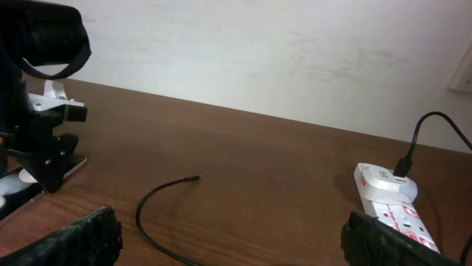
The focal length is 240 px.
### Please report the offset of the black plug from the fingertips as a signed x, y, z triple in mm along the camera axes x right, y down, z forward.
[240, 17, 243]

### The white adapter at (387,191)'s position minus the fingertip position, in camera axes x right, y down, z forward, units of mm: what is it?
[211, 47, 231]

